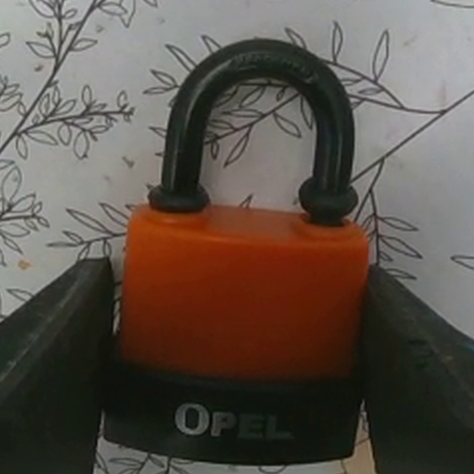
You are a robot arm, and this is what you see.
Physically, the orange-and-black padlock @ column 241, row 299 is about seventy-one millimetres in length.
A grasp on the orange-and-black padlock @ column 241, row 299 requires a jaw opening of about forty millimetres.
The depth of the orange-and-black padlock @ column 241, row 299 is one hundred twenty-nine millimetres.
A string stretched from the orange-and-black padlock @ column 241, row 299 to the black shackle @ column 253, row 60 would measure forty millimetres.
